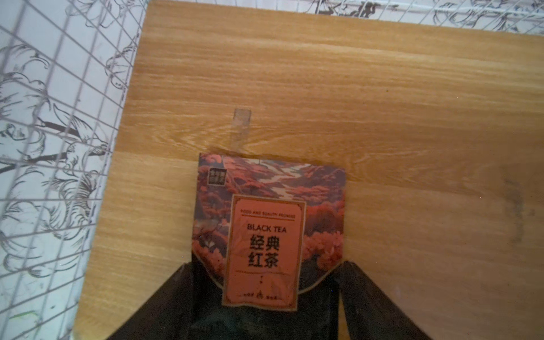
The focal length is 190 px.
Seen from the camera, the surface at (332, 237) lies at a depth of 98 millimeters.
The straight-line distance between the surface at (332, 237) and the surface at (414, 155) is 62 millimeters.
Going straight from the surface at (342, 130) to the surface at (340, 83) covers 27 millimeters.
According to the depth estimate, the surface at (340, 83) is 112 millimeters from the camera.
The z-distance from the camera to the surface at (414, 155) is 105 millimeters.
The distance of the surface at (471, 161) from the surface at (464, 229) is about 35 millimeters.
